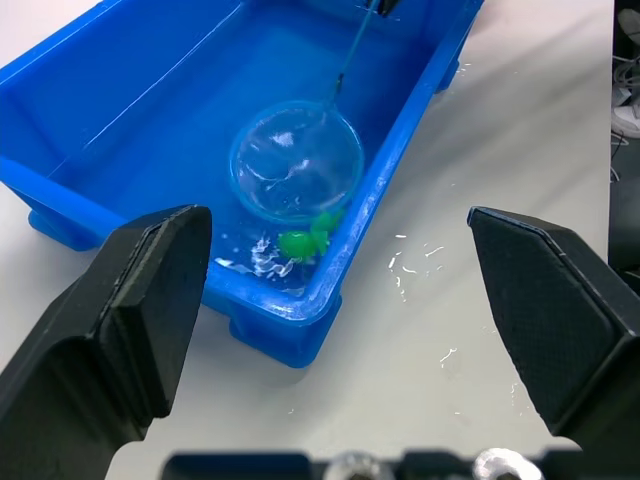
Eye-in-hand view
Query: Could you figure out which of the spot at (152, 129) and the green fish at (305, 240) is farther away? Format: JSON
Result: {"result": "spot at (152, 129)"}
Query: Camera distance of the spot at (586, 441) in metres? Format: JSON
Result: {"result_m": 0.061}
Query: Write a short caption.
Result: A round scoop and a small green object sit in a blue tub on a wet white table.
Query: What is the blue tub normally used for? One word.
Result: Holding
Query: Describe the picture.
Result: Between two black gripper jaws, a blue plastic tub on a white table with drops of water holds a round, clear-looking scoop with a thin handle and a bright green object.
